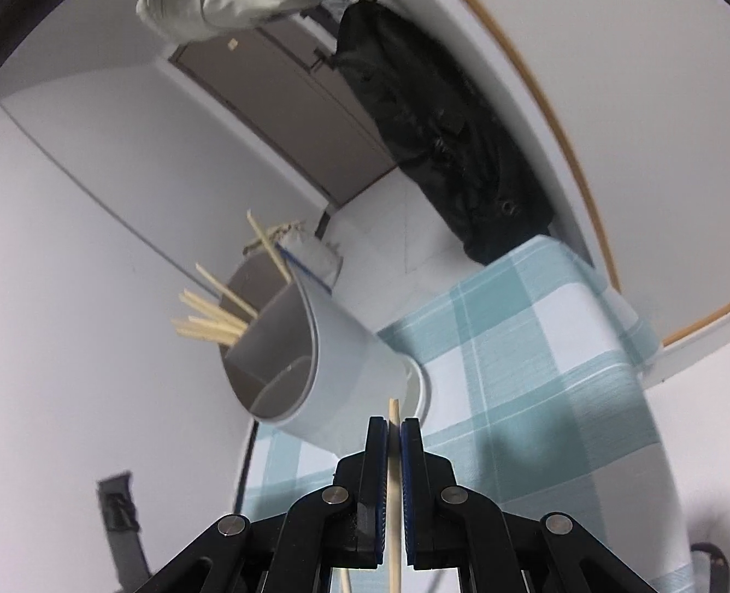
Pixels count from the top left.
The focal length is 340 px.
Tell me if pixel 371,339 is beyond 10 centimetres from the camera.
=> Yes
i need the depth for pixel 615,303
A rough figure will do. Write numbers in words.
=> Thirty-one centimetres
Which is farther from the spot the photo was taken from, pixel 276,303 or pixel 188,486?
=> Pixel 188,486
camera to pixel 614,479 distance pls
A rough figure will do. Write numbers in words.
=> Thirteen centimetres
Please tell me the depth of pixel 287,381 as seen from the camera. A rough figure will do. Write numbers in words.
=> Twenty-four centimetres
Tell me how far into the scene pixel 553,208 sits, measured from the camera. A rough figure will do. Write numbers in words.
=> Forty-one centimetres
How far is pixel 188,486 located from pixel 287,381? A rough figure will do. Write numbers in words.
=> One hundred nine centimetres
